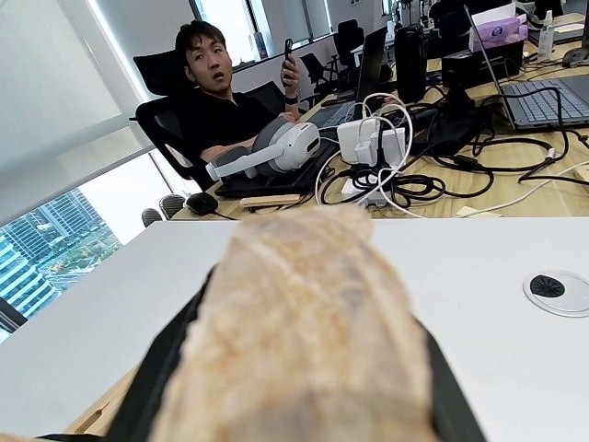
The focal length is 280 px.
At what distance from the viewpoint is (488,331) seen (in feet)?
0.81

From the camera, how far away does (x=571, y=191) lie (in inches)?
14.68

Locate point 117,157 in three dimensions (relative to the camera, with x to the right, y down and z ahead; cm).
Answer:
(-96.9, -43.6, 153.1)

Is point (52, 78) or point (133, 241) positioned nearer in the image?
point (133, 241)

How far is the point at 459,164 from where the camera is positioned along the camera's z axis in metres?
0.50

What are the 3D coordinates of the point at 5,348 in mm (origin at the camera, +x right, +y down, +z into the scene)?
(-453, 175, 427)

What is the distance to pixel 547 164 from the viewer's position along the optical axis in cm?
43.3

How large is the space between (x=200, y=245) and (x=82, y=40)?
1530 mm

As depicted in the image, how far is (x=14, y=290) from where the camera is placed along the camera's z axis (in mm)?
1324

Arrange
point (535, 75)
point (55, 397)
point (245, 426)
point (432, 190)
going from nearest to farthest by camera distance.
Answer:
1. point (245, 426)
2. point (55, 397)
3. point (432, 190)
4. point (535, 75)

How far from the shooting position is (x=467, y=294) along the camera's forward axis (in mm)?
283

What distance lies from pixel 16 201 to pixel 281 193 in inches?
50.98

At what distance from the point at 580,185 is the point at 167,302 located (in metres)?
0.60

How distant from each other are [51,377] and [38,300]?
4.776ft

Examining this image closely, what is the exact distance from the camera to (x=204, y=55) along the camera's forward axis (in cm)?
101.3

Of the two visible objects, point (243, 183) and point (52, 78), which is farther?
point (52, 78)

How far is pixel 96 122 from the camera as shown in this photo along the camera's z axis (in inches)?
56.16

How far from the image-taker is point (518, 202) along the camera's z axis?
0.39m

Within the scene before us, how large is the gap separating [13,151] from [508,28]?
1855 mm

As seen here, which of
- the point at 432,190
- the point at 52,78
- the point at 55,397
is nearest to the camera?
the point at 55,397

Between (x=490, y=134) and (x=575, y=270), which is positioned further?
(x=490, y=134)

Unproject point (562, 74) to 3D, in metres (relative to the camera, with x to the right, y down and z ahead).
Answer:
(0.739, -0.448, 0.751)

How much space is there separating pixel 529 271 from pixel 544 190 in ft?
0.61
